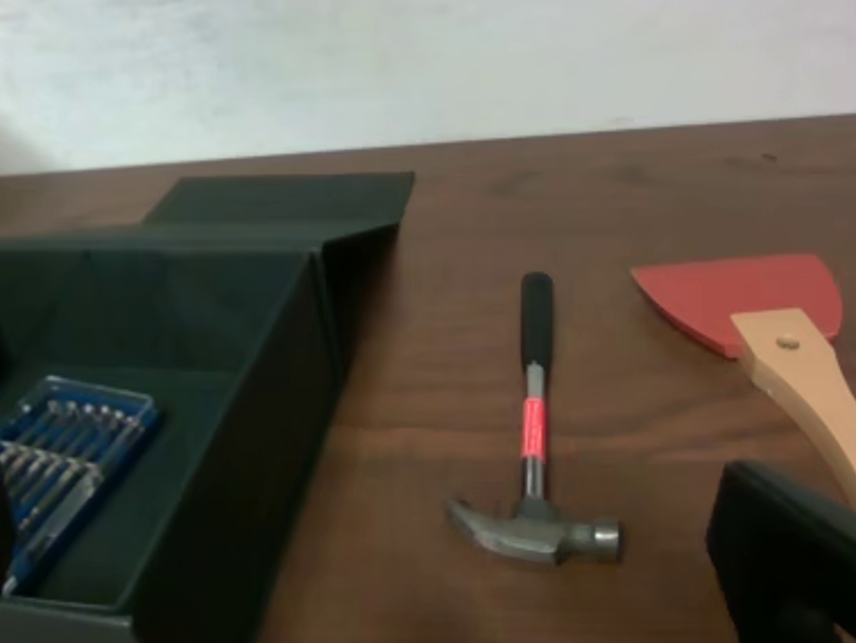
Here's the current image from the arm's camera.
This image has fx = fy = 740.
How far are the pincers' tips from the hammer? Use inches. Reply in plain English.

The straight-line distance between the gripper tips and the hammer is 7.8 in.

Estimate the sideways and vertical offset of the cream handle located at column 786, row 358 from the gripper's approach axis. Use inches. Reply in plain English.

In gripper coordinates, pointing the fingers straight at the cream handle located at column 786, row 358 calls for a shift of 7.4 in to the right and 4.1 in down.

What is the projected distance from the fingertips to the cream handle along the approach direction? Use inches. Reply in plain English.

Along where the gripper points, the separation between its tips and the cream handle is 8.0 in.

